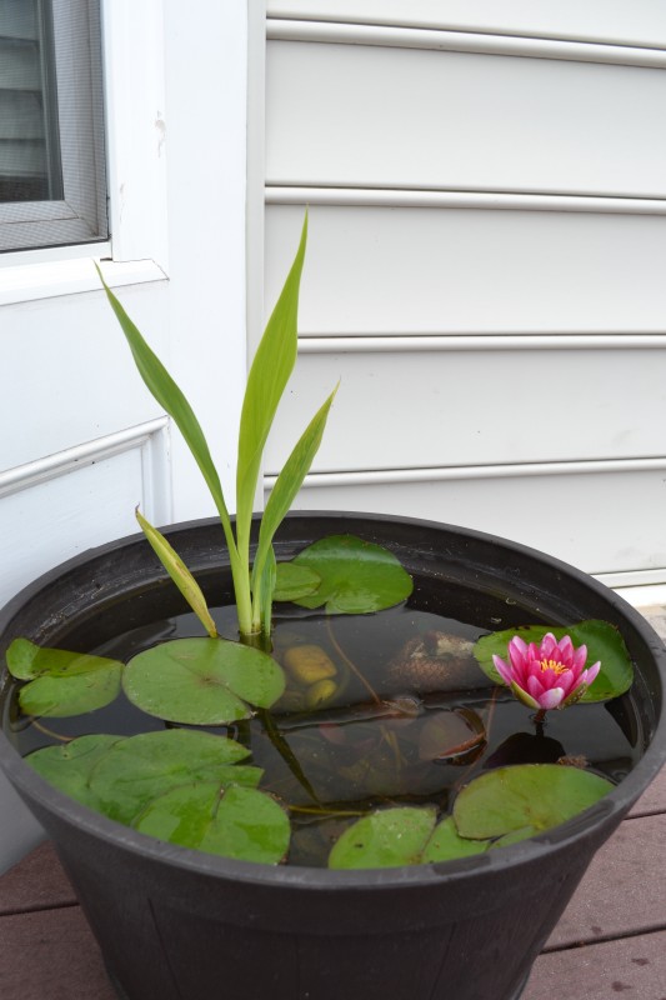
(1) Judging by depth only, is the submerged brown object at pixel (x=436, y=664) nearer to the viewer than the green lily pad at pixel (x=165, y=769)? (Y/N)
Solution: N
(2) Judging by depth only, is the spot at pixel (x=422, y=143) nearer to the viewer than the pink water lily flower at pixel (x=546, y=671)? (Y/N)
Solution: N
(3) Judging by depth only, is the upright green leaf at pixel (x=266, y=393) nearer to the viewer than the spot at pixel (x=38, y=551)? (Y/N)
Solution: Y
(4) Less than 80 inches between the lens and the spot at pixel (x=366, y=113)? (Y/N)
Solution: Y
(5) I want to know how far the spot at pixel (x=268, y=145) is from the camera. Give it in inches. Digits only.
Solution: 48.8
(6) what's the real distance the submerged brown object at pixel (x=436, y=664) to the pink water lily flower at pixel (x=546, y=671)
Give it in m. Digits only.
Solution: 0.115
